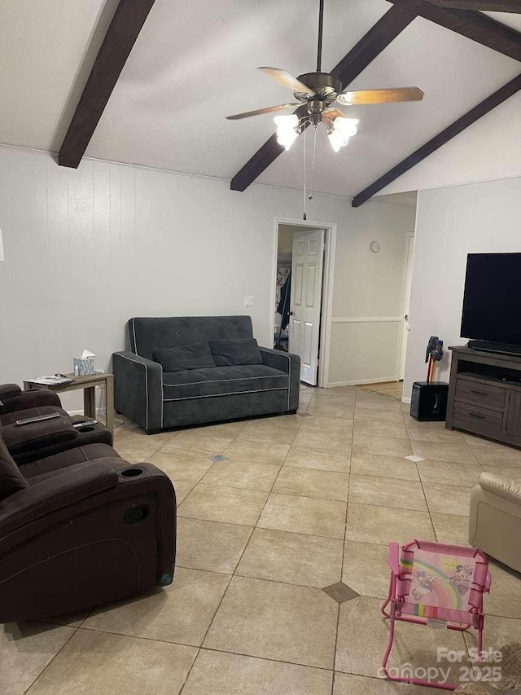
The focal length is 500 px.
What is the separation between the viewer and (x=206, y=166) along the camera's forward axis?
5145 millimetres

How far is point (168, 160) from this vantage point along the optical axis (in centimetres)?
491

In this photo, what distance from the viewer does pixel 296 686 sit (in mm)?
1776

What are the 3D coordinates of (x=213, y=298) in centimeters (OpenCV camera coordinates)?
(-52, -55, 558)

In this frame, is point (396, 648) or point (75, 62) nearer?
point (396, 648)

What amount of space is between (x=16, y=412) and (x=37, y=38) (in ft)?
7.78

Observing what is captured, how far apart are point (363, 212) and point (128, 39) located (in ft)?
13.0

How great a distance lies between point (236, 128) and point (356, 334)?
3174 millimetres

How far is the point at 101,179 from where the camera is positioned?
15.4 feet

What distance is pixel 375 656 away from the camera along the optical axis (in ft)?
6.34

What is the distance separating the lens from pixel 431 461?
4020mm

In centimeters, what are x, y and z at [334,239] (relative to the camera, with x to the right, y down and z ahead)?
(94, -135, 629)

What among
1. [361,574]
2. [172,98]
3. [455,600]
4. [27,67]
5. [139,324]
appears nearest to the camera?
[455,600]

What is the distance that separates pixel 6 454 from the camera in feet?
6.72

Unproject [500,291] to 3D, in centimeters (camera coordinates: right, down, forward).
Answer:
(218, -51, 454)

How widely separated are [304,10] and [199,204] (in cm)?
231

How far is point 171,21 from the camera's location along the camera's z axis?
10.7ft

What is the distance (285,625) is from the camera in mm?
2092

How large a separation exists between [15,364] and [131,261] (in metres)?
1.44

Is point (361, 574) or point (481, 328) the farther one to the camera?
point (481, 328)

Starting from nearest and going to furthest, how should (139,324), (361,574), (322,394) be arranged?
(361,574) < (139,324) < (322,394)

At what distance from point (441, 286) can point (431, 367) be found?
890 mm

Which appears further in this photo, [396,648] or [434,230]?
[434,230]
